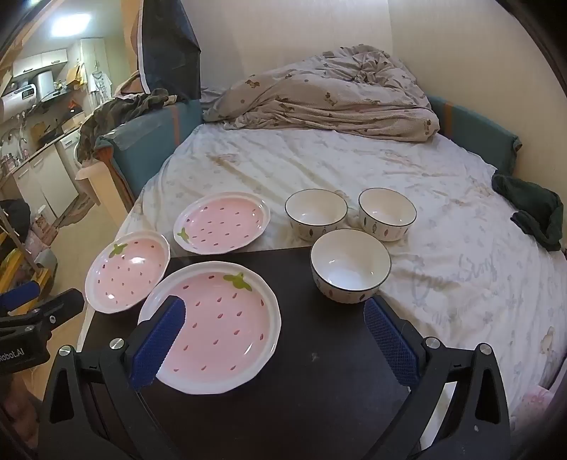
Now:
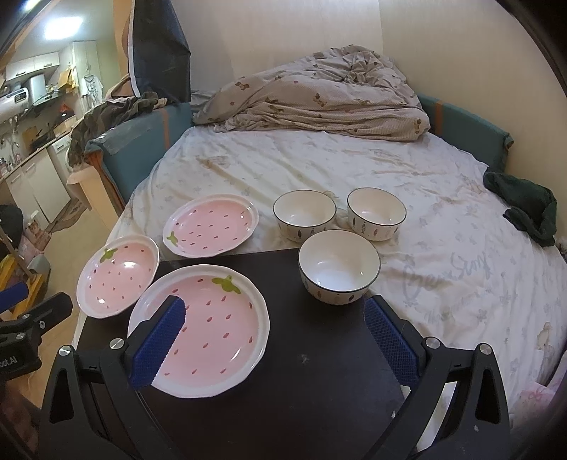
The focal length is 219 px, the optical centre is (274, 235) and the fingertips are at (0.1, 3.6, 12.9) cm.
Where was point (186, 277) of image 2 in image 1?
[197, 274]
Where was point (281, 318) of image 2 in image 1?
[293, 316]
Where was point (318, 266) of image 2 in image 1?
[329, 265]
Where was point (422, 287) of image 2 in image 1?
[431, 288]
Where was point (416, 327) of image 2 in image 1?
[420, 327]
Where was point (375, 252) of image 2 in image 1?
[386, 253]
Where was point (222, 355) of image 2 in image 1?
[233, 351]
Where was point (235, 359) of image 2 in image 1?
[246, 355]
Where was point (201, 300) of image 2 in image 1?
[212, 297]
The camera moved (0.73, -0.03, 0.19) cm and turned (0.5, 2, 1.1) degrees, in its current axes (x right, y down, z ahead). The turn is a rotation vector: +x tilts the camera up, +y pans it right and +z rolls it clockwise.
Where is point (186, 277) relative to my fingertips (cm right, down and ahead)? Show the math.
Match in image 1: (197, 274)
Lens distortion: small
With the camera's turn undone = (197, 274) rotated by (-0.5, -2, -1.1) degrees = (189, 278)
Shift in x = 189 - 186 = 3 px, too small to triangulate
Estimated depth ≈ 31.2 cm
Right of the camera ≈ -13.5 cm
Down from the camera ≈ 6.5 cm
From the fingertips = (right, down, depth) - fingertips = (-13.5, 6.5, 31.2) - (0.1, 3.6, 12.9) = (-13.6, 2.9, 18.3) cm
Would the fingertips close on that exact spot? no
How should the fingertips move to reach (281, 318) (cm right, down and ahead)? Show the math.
Match in image 1: (293, 316)
Lens distortion: small
With the camera's turn undone = (293, 316) rotated by (-0.5, -2, -1.1) degrees = (287, 318)
Shift in x = 287 - 281 = 6 px, too small to triangulate
Estimated depth ≈ 28.4 cm
Right of the camera ≈ 1.0 cm
Down from the camera ≈ 11.3 cm
From the fingertips = (right, down, depth) - fingertips = (1.0, 11.3, 28.4) - (0.1, 3.6, 12.9) = (0.9, 7.7, 15.5) cm
Would the fingertips close on that exact spot? no
